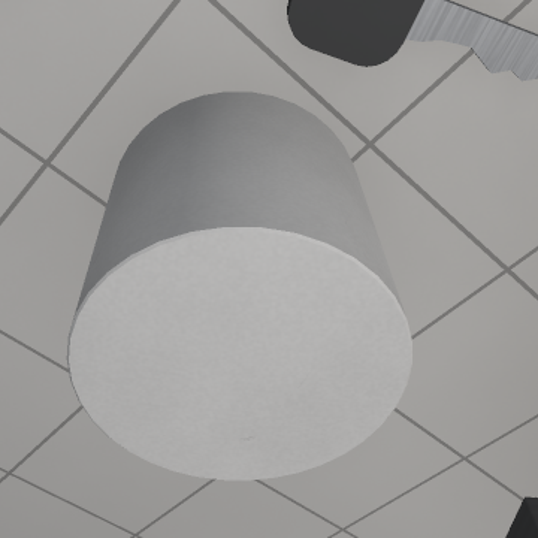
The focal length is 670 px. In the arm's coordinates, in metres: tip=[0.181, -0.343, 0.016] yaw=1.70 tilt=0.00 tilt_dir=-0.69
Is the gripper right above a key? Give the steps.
Key: at (420, 21)
Going straight down, the gripper lands at: (208, 420)
Offset right in the picture ~ 0.035 m
Offset up in the picture ~ 0.051 m
Picture right, in the arm's axes = (cos(yaw), sin(yaw)) = (cos(1.70), sin(1.70)) = (-0.129, 0.992)
Picture up, in the arm's axes = (-sin(yaw), cos(yaw)) = (-0.992, -0.129)
Move = offset right * picture right + offset up * picture up = 0.035 * (-0.129, 0.992) + 0.051 * (-0.992, -0.129) = (-0.055, 0.028) m
New position = tip + move = (0.181, -0.343) + (-0.055, 0.028) = (0.126, -0.315) m
Length of the move = sqrt((-0.055)**2 + 0.028**2) = 0.062 m
Lined up (within 0.02 m)? 0.062 >= 0.02, so no
